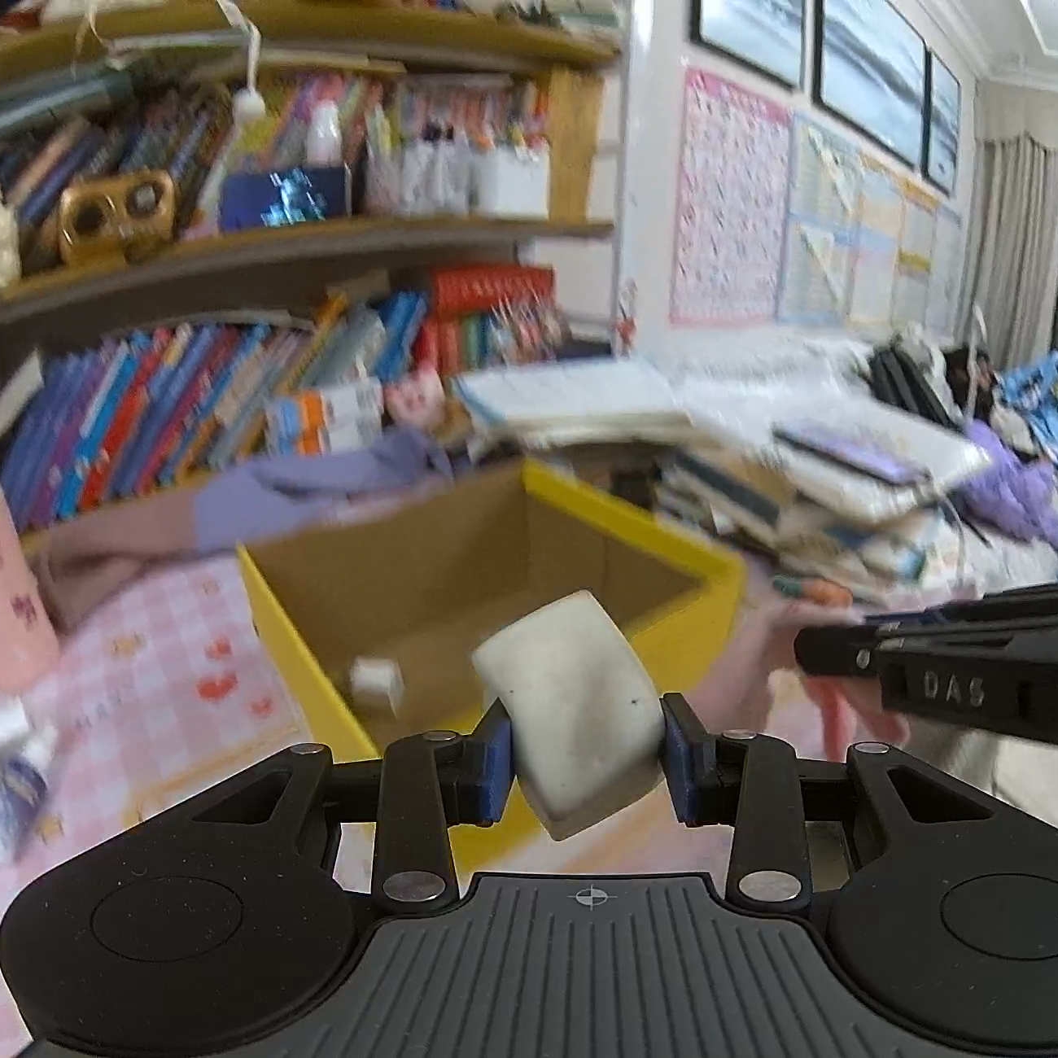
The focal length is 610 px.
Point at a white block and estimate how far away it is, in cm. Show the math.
Position in the image: (581, 699)
Endpoints: (524, 618), (624, 806)
Size in pixels = sqrt((624 - 524)**2 + (806 - 618)**2) = 213 px
True size ~ 5.2 cm
Depth = focal length * true size / size in pixels = 610 * 5.2 / 213 = 14.9 cm
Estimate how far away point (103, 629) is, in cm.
43.0
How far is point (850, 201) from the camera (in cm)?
175.3
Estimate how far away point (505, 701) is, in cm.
13.6
